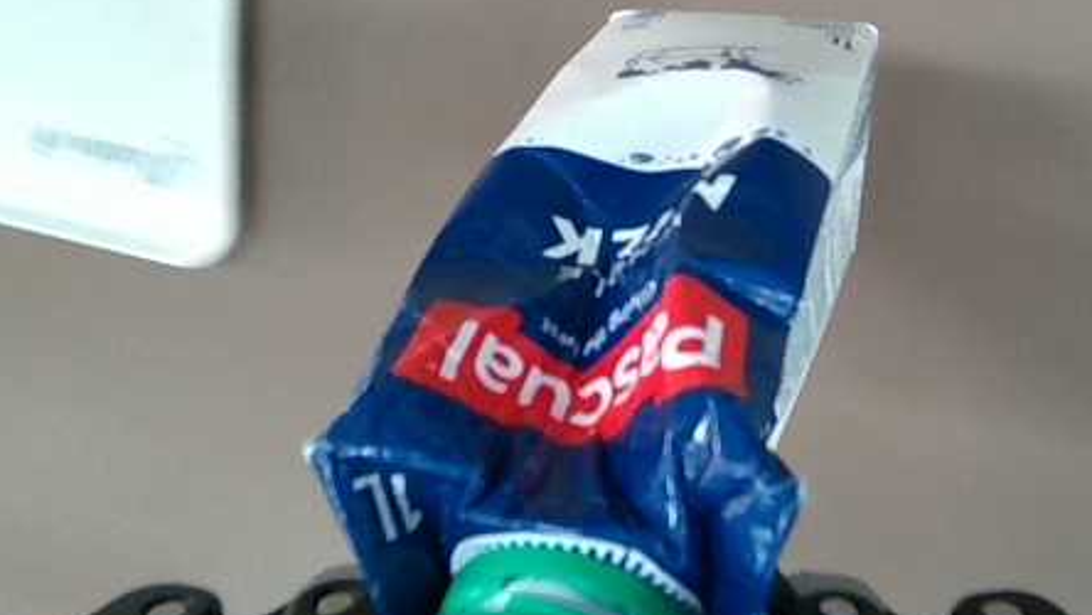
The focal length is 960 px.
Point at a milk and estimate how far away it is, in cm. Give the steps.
Pixel: (640, 328)
Edges: (381, 342), (783, 427)
Apparent span = √((783 − 381)² + (427 − 342)²) = 411 px
Real span ≈ 5.2 cm
Distance = focal length × real span / apparent span = 960 × 5.2 / 411 = 12.1 cm
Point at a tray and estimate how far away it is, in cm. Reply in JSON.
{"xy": [50, 60], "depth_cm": 46.1}
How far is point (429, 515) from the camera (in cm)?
11.0
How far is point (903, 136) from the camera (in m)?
0.400
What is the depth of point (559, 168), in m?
0.166
